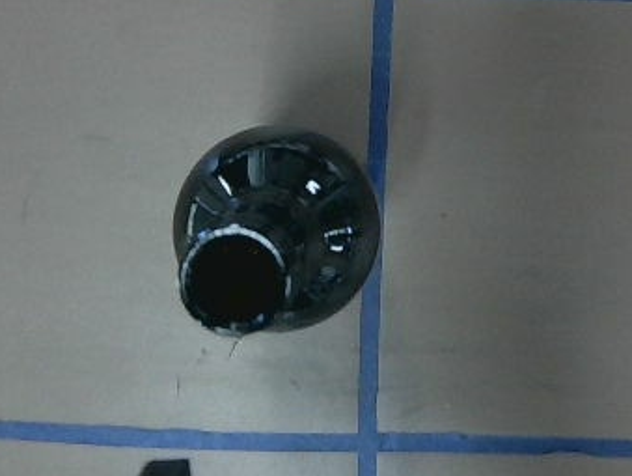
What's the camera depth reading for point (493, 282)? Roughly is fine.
about 45 cm

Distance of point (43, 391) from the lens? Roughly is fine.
about 47 cm

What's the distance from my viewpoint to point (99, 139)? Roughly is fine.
about 45 cm

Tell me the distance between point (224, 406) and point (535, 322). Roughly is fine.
about 17 cm

